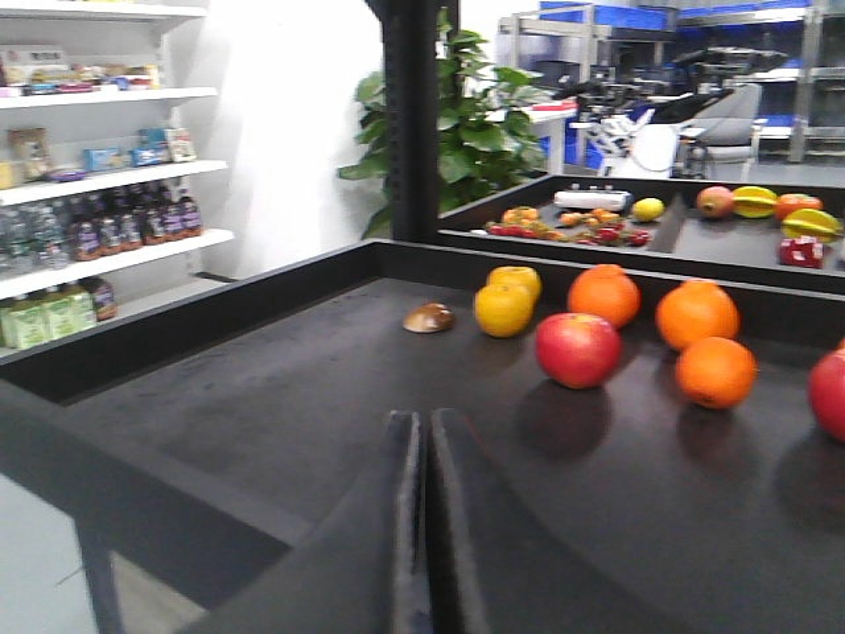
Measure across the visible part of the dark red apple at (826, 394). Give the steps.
True span ≈ 7.5 cm
Endpoints: (826, 354), (826, 431)
Apparent span = 431 - 354 = 77 px
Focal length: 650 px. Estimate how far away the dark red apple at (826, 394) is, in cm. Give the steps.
Distance = focal length × true span / apparent span = 650 × 7.5 / 77 = 63.3 cm
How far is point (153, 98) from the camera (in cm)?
245.6
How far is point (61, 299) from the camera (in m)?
2.341
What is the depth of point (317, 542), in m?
0.076
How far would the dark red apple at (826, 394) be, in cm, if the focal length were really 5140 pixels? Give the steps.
Distance = focal length × true span / apparent span = 5140 × 7.5 / 77 = 500.6 cm
